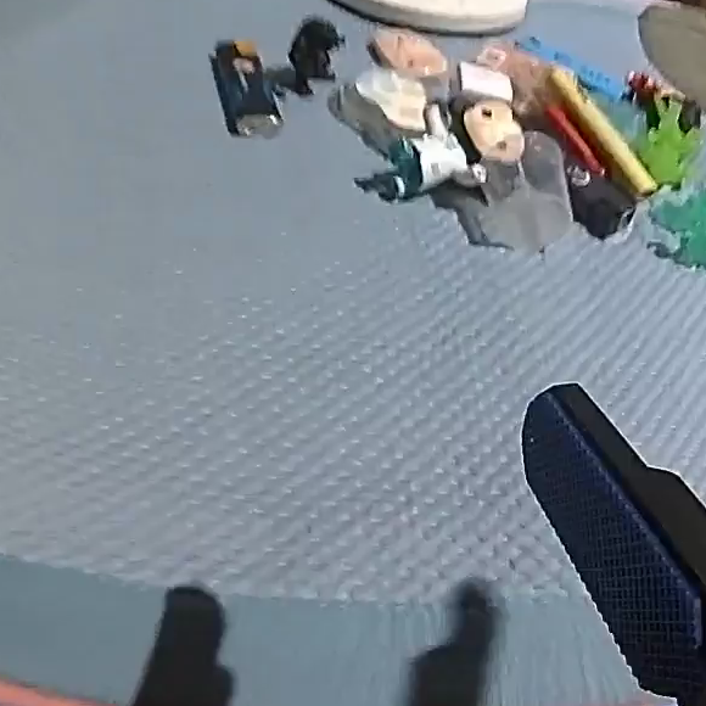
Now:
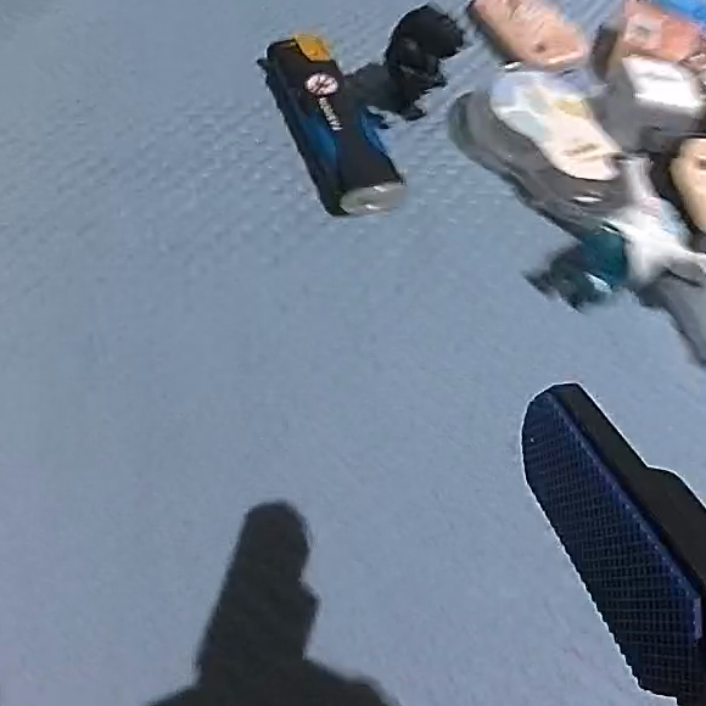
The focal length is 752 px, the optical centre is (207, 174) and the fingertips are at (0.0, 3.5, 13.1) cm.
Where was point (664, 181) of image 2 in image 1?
[456, 125]
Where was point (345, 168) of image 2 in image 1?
[244, 108]
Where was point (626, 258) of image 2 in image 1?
[419, 166]
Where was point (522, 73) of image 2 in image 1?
[387, 72]
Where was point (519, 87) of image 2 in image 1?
[378, 77]
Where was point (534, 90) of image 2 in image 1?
[389, 80]
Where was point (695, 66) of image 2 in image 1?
[517, 74]
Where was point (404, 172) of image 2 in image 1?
[284, 114]
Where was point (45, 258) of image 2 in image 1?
[34, 174]
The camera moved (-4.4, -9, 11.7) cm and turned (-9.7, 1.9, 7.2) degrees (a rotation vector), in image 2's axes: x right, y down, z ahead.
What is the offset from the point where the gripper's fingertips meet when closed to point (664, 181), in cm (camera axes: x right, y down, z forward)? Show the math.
In image 1: (456, 125)
Lens distortion: too large to triangulate
Depth by eye ≈ 19.5 cm
Right of the camera ≈ 13.7 cm
Down from the camera ≈ 0.2 cm
Offset = (right, down, depth) - fingertips = (13.7, 0.2, 19.5) - (0.0, 3.5, 13.1) = (13.7, -3.3, 6.4) cm
Between the fingers? no
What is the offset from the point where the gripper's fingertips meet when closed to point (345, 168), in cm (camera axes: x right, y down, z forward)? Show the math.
In image 1: (244, 108)
Lens distortion: small
With the camera's turn undone = (244, 108) rotated by (9.7, -1.9, -7.2) degrees = (203, -26)
Parallax in y = -26 - 168 = -194 px
Pixels from centre = -26 - 174 = -200 px
Depth = (focal length × move down - pixels from centre × move ahead) / parallax = (752 × (-9) - (-200) × 11.7) / (-194) = (-6768 - (-2340)) / (-194) = -4428 / (-194) = 22.8 cm
Right of the camera = (x - centre x) × depth / focal length = (345 - 207) × 22.8 / 752 = 4.2 cm
Down from the camera = (y - centre y) × depth / focal length = (168 - 174) × 22.8 / 752 = -0.2 cm
Offset = (right, down, depth) - fingertips = (4.2, -0.2, 22.8) - (0.0, 3.5, 13.1) = (4.2, -3.7, 9.7) cm
Between the fingers? no
